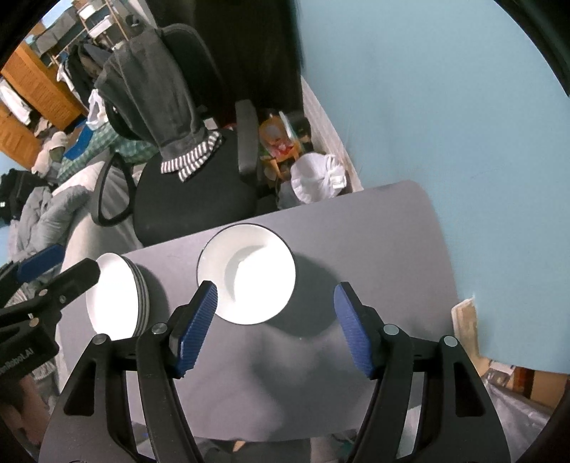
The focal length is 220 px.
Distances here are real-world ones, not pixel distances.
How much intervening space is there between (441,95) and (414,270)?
0.258 meters

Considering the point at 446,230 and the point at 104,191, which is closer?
the point at 446,230

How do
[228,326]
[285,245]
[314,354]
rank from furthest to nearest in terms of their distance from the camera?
[228,326], [314,354], [285,245]

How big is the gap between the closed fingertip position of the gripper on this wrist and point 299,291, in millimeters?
188

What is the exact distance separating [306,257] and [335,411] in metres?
0.252

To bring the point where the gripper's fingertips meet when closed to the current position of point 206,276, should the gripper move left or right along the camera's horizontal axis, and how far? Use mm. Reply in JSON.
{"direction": "left", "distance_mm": 85}

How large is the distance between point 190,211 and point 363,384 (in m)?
0.615

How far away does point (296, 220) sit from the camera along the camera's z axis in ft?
1.103

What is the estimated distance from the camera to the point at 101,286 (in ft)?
1.100

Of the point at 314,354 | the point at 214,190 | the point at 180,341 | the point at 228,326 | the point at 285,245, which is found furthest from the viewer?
the point at 214,190

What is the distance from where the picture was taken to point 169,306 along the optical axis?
0.327 meters

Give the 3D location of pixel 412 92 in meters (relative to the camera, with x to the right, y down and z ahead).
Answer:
(0.210, -0.216, 0.242)

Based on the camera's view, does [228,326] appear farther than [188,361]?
Yes

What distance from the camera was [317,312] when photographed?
293 millimetres

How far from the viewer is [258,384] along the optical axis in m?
0.273

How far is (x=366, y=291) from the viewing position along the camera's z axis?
0.954ft

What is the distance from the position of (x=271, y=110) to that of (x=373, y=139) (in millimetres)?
724

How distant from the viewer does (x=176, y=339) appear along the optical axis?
0.231 ft

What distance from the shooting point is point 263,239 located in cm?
26.9

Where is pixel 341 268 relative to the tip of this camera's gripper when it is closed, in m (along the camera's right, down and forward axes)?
(0.092, 0.016, 0.177)

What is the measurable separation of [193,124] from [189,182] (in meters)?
0.201

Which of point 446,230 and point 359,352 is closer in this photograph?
point 359,352

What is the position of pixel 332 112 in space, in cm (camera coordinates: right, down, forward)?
(18.8, -40.6, 64.7)

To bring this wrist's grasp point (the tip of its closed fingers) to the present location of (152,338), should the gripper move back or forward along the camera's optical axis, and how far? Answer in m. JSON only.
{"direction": "back", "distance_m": 0.061}

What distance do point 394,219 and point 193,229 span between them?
1.743 feet

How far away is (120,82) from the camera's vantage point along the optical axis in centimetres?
43.6

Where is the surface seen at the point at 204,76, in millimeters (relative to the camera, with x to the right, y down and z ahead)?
(-209, -448, 493)
